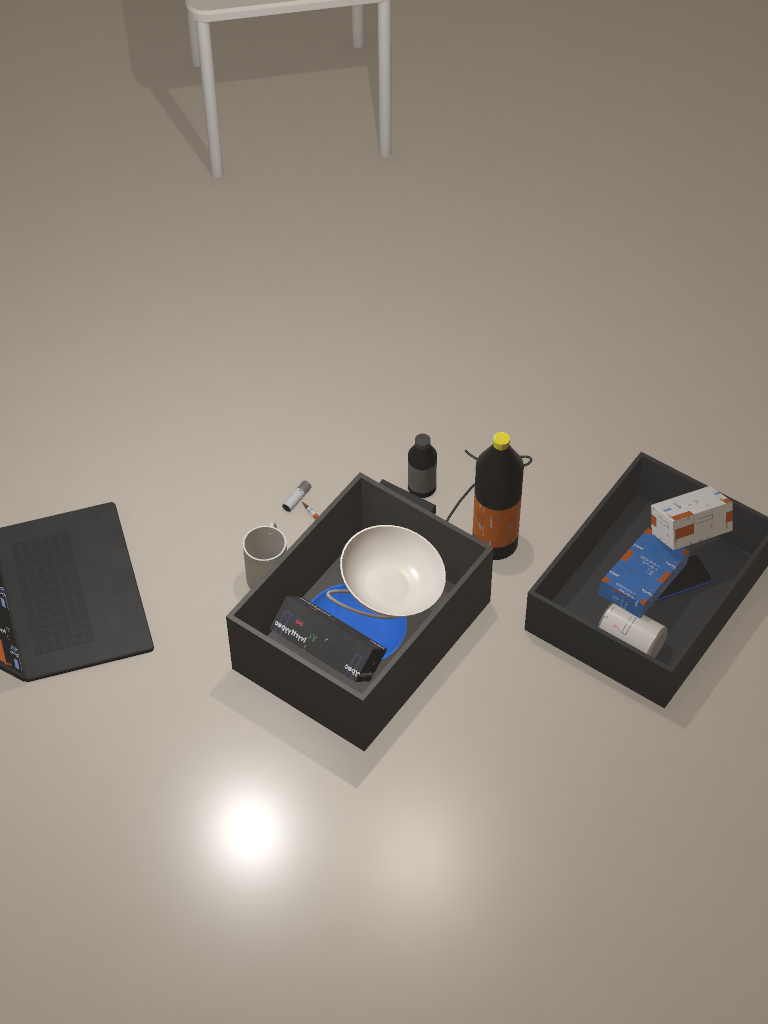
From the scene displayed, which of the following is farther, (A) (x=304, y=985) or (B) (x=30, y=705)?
(B) (x=30, y=705)

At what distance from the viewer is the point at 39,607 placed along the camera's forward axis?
374.7 cm

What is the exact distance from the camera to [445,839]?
11.359ft

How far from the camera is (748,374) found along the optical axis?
410.3 centimetres

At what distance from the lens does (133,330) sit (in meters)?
4.188

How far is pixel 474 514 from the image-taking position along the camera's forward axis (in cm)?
376.5

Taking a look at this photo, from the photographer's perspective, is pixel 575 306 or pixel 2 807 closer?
pixel 2 807

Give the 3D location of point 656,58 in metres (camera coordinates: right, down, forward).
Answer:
(0.638, -1.062, 4.701)

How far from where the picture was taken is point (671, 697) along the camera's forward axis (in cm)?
362.5

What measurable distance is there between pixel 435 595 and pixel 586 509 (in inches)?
17.74

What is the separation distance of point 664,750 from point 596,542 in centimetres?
46.0

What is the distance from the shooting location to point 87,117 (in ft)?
15.056

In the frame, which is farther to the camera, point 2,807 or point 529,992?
point 2,807

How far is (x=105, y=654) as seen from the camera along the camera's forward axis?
3.684 m

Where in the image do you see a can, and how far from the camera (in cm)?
[634,629], 363.6 cm

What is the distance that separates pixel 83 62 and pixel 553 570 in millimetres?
1855

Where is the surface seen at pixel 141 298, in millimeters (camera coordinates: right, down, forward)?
(-512, -451, 4244)

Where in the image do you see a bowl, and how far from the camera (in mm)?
[392,571], 3654 mm

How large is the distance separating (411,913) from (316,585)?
69.6 centimetres
